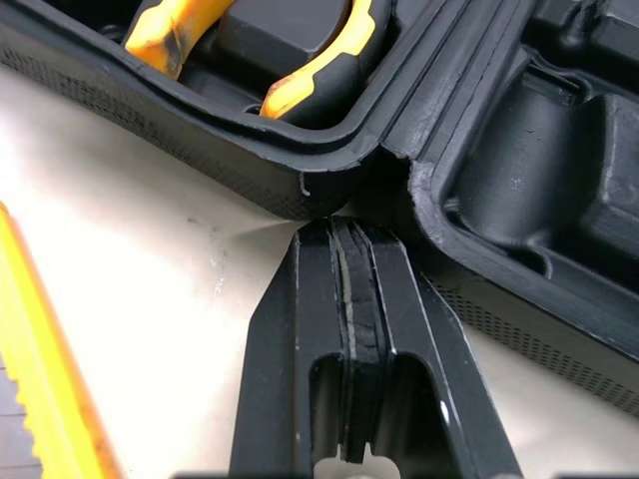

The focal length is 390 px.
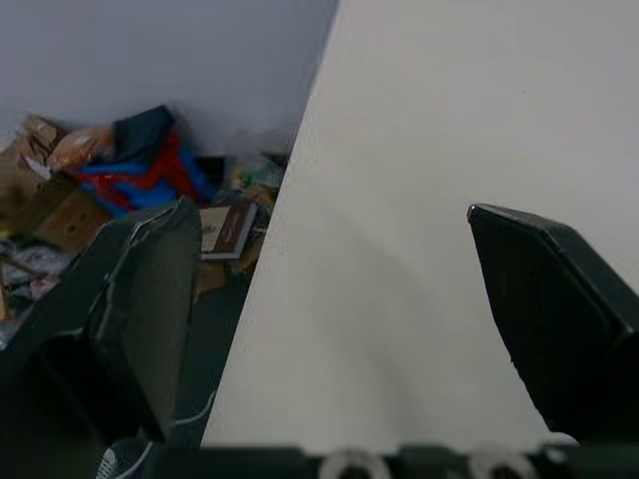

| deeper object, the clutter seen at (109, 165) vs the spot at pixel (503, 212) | the clutter seen at (109, 165) |
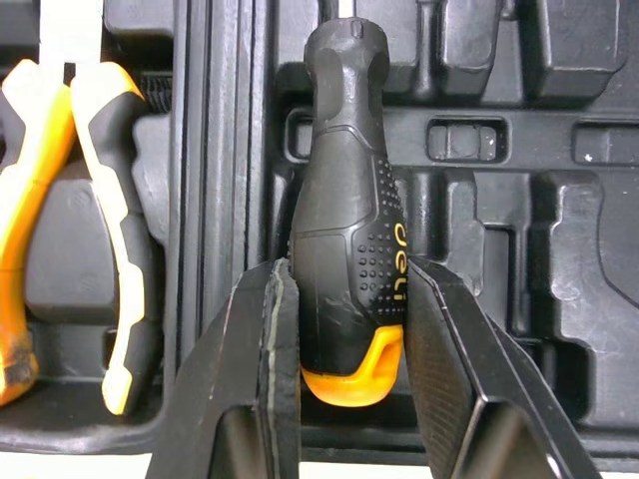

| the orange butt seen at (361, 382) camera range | 3.2 inches |
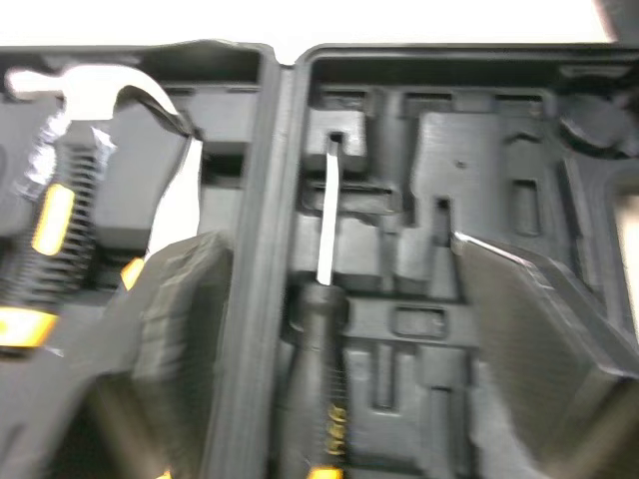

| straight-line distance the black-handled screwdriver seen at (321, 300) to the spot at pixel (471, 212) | 3.0 inches |
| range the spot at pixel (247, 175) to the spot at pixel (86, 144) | 3.3 inches |
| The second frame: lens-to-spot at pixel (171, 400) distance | 2.8 inches |
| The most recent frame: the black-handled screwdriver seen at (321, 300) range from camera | 6.1 inches |
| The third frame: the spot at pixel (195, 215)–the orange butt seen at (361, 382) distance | 2.3 inches |
